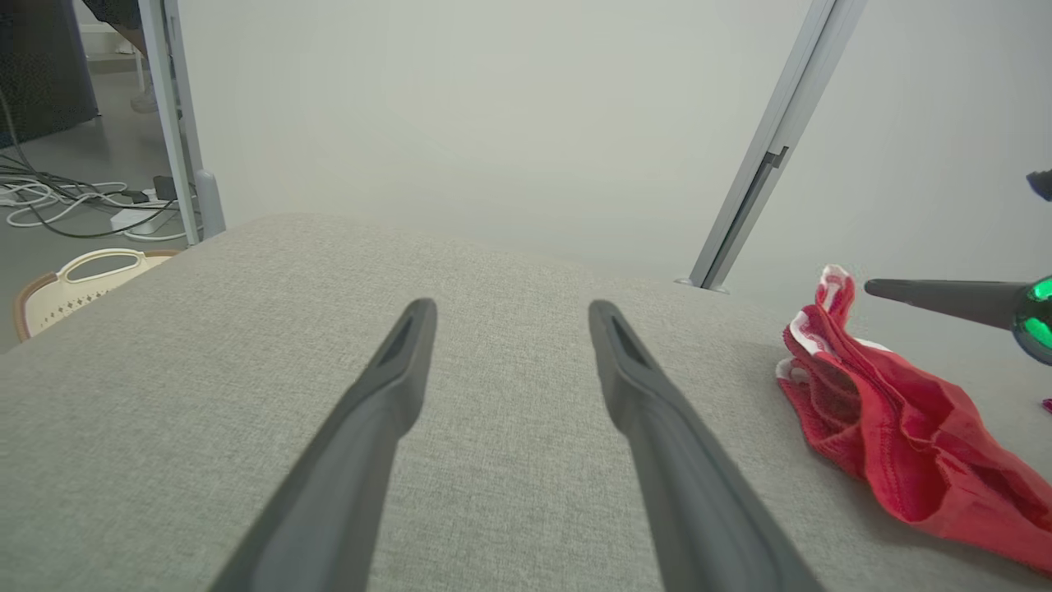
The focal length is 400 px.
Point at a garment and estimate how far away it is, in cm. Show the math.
Position in the image: (897, 435)
Edge pixels: (870, 488), (967, 394)
Size in the image = sqrt((967 - 870)^2 + (488 - 394)^2) = 135 px
Actual size ≈ 7.1 cm
Distance = focal length * actual size / size in the image = 400 * 7.1 / 135 = 21.0 cm
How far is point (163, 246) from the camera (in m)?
1.011
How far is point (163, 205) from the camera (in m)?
1.149
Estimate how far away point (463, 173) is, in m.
0.727
